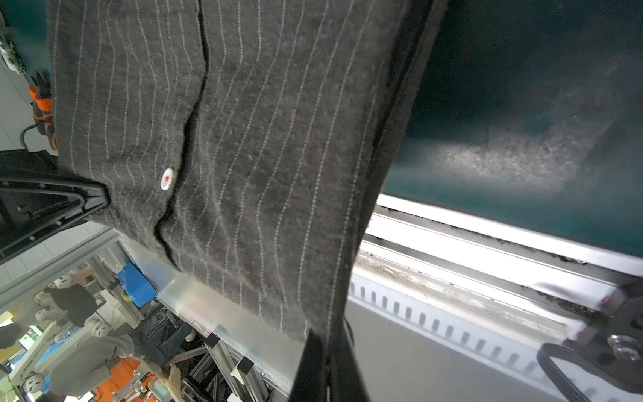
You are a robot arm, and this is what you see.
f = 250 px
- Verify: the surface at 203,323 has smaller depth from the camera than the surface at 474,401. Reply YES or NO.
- NO
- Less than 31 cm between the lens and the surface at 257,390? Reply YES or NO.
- NO
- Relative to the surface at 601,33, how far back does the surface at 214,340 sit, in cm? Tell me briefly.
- 51.4 cm.
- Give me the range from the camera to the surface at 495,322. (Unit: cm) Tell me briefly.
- Looks like 18.6 cm.
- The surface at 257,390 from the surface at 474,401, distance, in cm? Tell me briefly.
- 49.7 cm or so.
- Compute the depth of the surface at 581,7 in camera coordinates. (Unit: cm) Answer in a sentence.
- It's roughly 9.1 cm from the lens.
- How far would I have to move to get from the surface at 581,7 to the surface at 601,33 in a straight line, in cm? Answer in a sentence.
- The distance is about 1.2 cm.
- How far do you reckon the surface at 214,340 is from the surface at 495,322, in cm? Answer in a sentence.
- I get 60.5 cm.
